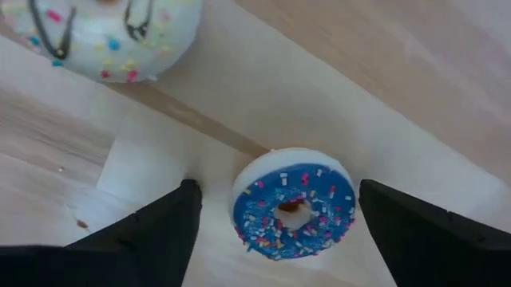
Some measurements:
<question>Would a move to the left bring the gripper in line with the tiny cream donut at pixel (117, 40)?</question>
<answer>Yes.</answer>
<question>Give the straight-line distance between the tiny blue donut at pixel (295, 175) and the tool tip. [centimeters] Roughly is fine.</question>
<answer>About 3 cm straight-line.</answer>
